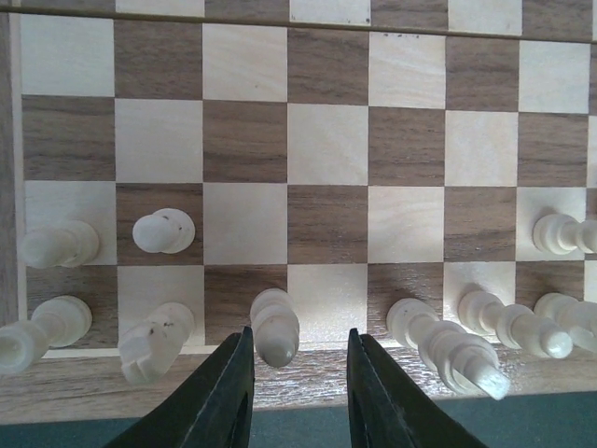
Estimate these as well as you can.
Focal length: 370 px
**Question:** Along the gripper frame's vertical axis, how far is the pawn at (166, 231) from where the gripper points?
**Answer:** up: 2.3cm

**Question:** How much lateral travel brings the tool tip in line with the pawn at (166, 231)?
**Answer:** left: 4.1cm

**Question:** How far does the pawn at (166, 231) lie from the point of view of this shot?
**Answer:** 10.9cm

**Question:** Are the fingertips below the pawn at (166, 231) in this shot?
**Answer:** yes

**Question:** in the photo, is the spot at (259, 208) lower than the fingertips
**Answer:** no

